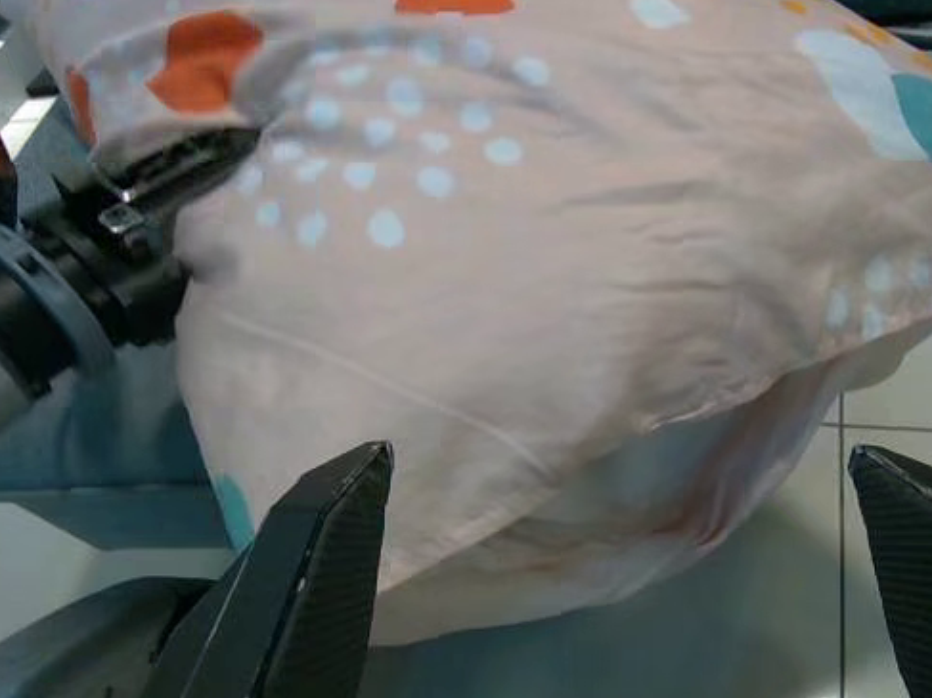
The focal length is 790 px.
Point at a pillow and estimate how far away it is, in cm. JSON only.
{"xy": [580, 243], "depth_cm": 25.0}
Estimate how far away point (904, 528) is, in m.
0.099
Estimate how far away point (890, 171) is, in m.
0.279
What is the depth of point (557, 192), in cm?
25.8
